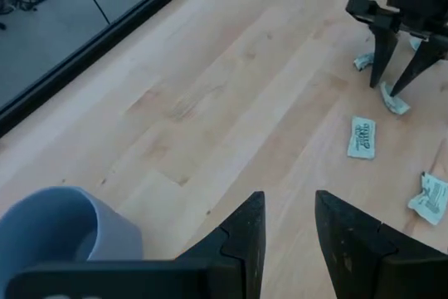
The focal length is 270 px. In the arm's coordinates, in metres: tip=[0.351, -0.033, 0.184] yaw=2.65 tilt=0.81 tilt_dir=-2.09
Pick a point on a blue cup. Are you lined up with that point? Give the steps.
Blue cup: pixel (54, 237)
Going straight down, the gripper lands at: (270, 252)
Gap right in the image ≈ -0.205 m
Gap up in the image ≈ 0.009 m
Image right, in the arm's axes = (cos(yaw), sin(yaw)) = (cos(2.65), sin(2.65)) = (-0.882, 0.472)
Image up, in the arm's axes = (-sin(yaw), cos(yaw)) = (-0.472, -0.882)
Move = gap right × image right + gap up × image up = -0.205 × (-0.882, 0.472) + 0.009 × (-0.472, -0.882) = (0.177, -0.105) m
Target = tip + move = (0.351, -0.033) + (0.177, -0.105) = (0.528, -0.138) m
Length of the move = √(0.177² + (-0.105)²) = 0.206 m
Lined up (within 0.02 m)? 0.206 ≥ 0.02, so no
